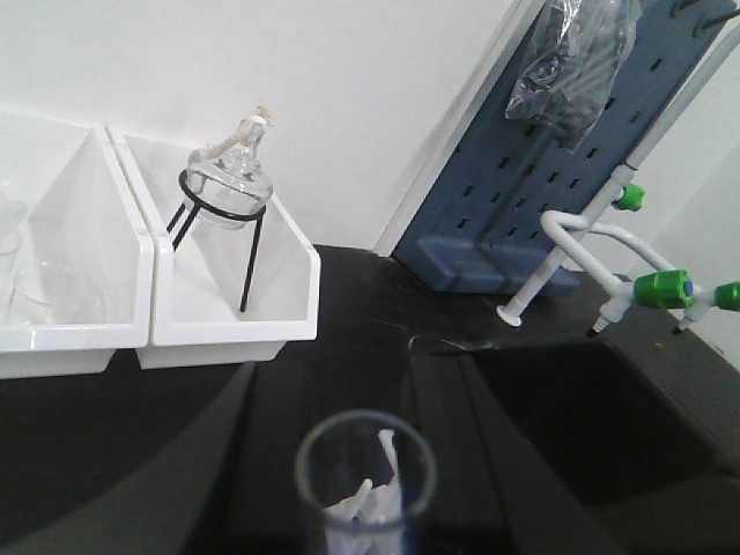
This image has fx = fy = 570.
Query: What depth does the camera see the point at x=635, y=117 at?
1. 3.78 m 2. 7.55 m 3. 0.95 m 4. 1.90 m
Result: 3. 0.95 m
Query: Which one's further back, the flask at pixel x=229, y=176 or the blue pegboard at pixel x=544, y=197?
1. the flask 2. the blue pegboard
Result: 2. the blue pegboard
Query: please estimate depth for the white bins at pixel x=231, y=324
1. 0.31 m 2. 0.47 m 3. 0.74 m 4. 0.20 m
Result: 2. 0.47 m
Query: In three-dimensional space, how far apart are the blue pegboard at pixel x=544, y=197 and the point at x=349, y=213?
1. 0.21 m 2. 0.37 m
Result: 2. 0.37 m
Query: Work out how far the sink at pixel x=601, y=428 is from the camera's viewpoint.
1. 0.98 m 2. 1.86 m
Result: 1. 0.98 m
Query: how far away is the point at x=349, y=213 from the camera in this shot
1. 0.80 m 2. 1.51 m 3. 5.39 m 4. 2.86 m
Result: 1. 0.80 m
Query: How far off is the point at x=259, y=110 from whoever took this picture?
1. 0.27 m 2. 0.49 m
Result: 2. 0.49 m
